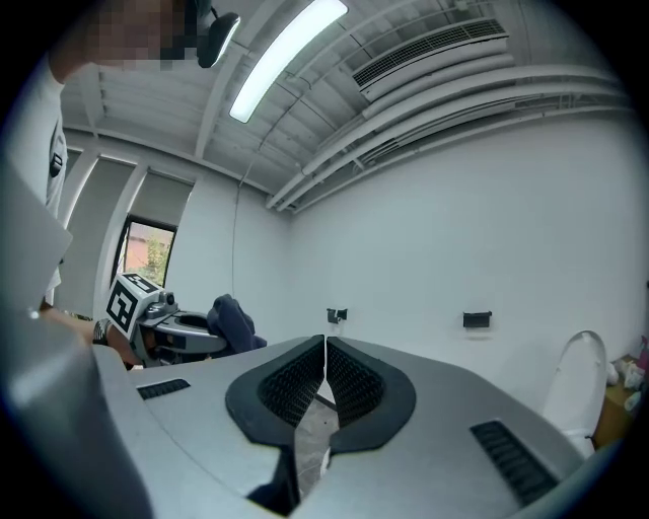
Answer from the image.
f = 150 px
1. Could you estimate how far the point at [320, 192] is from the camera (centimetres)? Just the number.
203.0
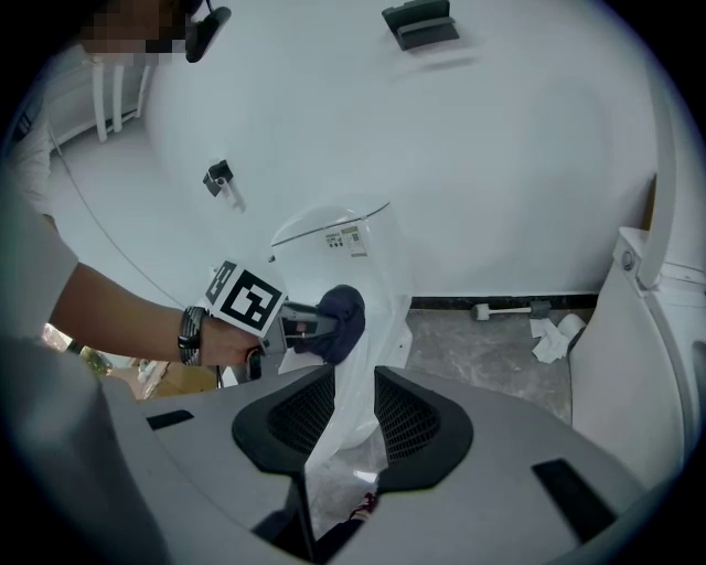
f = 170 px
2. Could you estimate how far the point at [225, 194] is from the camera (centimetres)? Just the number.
78.5
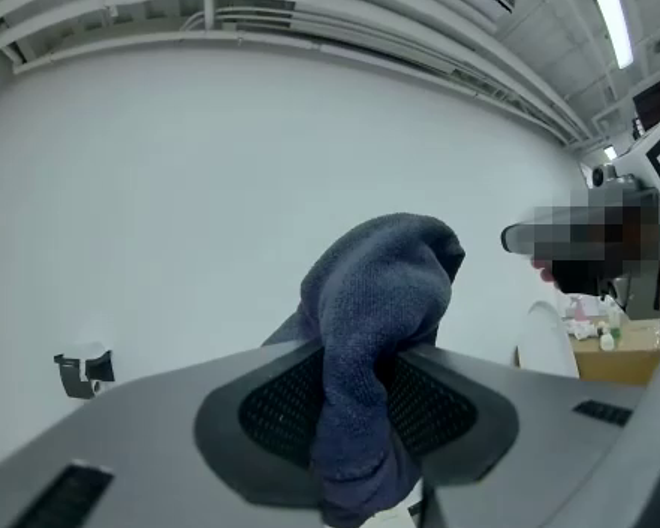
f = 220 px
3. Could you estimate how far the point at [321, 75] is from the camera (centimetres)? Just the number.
95.1
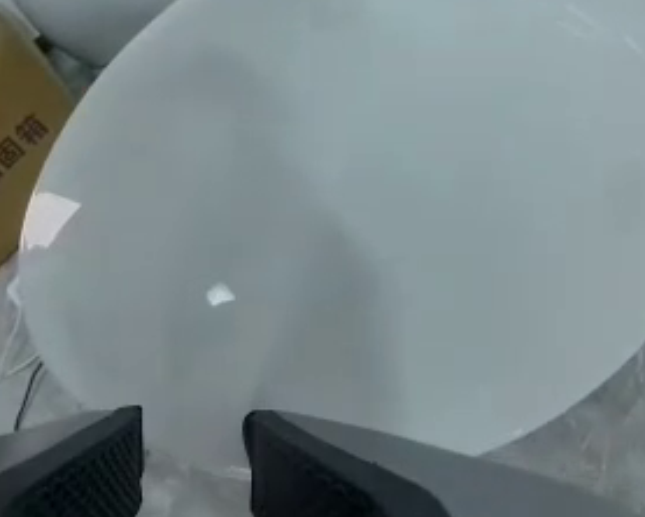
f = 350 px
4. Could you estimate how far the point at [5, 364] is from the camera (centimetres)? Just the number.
50.8
